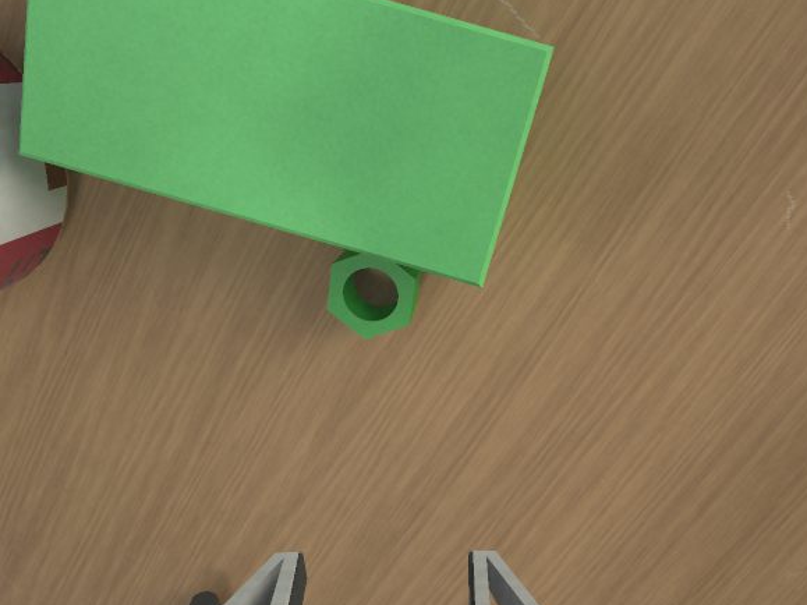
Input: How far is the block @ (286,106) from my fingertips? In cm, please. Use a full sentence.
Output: The gap from the gripper tips to the block @ (286,106) is around 8.1 centimeters.
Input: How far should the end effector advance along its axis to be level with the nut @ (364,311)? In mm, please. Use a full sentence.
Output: The forward offset of the nut @ (364,311) from the gripper's fingertips along the tool axis is 68 millimeters.
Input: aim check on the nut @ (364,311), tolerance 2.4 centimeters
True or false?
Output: true
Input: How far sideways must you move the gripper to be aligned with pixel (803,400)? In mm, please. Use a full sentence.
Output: The TCP must translate sideways to align with pixel (803,400), by 94 millimeters right.
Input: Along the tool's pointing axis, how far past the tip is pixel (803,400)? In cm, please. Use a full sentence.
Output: In the pointing direction, the distance still to close between the jaws and pixel (803,400) is 5.8 centimeters.
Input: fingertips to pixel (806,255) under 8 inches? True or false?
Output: true
